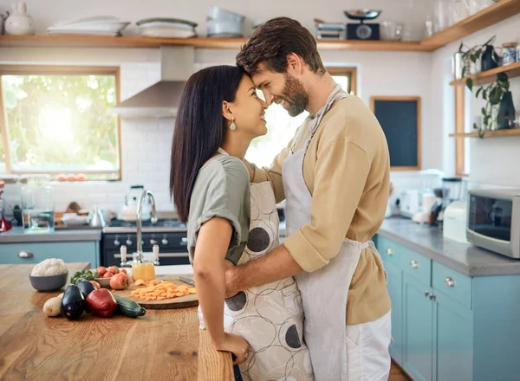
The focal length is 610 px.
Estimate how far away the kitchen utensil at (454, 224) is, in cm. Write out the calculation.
Endpoints: (456, 201), (457, 242)
Actual size ≈ 25.6 cm
Apparent size = √((457 - 456)² + (242 - 201)²) = 41 px
Distance from the camera = focal length × actual size / apparent size = 610 × 25.6 / 41 = 380.9 cm
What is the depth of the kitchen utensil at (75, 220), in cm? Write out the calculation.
Endpoints: (61, 219), (88, 218)
Actual size ≈ 21.6 cm
Apparent size = √((88 - 61)² + (219 - 218)²) = 27 px
Distance from the camera = focal length × actual size / apparent size = 610 × 21.6 / 27 = 488.0 cm
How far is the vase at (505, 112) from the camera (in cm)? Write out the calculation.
Endpoints: (506, 91), (505, 129)
Actual size ≈ 23.2 cm
Apparent size = √((506 - 505)² + (129 - 91)²) = 38 px
Distance from the camera = focal length × actual size / apparent size = 610 × 23.2 / 38 = 372.4 cm
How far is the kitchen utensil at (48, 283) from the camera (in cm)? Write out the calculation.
Endpoints: (30, 281), (67, 279)
Actual size ≈ 15.3 cm
Apparent size = √((67 - 30)² + (281 - 279)²) = 37 px
Distance from the camera = focal length × actual size / apparent size = 610 × 15.3 / 37 = 252.2 cm
